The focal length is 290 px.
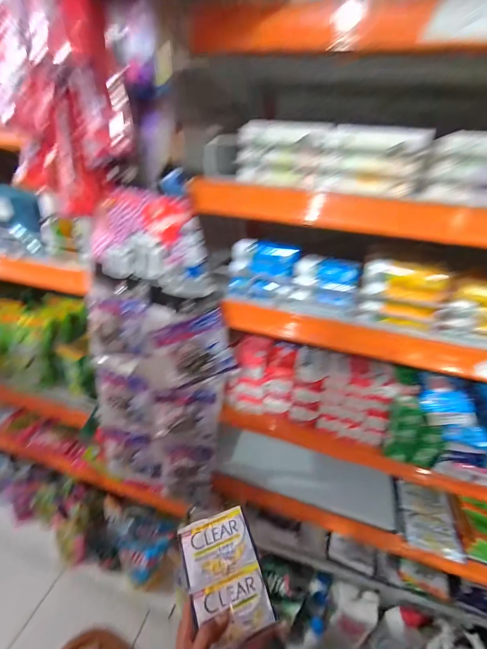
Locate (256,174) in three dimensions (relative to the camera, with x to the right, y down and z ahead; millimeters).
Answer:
(15, -176, 336)

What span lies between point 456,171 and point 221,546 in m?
0.517

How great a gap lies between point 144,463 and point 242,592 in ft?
0.810

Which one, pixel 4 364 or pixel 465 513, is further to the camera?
pixel 4 364

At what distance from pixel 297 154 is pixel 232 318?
21.9 cm

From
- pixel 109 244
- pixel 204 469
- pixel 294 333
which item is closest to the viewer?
pixel 109 244

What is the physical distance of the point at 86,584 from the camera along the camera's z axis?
0.854 m

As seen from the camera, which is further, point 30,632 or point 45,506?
point 45,506

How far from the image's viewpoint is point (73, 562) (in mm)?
813

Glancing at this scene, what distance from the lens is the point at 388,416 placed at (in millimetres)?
417

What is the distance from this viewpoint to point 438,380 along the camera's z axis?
381 mm

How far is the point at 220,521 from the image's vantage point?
0.402 m

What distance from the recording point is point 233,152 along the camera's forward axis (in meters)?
0.329

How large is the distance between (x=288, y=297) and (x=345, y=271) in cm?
8.2

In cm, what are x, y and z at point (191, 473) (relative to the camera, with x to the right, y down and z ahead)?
(-9.0, 25.5, 49.1)

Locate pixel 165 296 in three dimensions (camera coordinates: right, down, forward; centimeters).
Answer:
(-10.0, -3.5, 36.7)

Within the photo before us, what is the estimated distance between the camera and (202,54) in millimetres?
286

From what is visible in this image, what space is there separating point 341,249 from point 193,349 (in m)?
0.335

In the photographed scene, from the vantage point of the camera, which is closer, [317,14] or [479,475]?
[317,14]

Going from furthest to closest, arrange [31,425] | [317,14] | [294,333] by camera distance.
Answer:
1. [31,425]
2. [294,333]
3. [317,14]

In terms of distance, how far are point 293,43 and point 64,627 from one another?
133.8 centimetres

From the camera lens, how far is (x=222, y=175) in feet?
1.112

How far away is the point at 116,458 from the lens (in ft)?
1.728
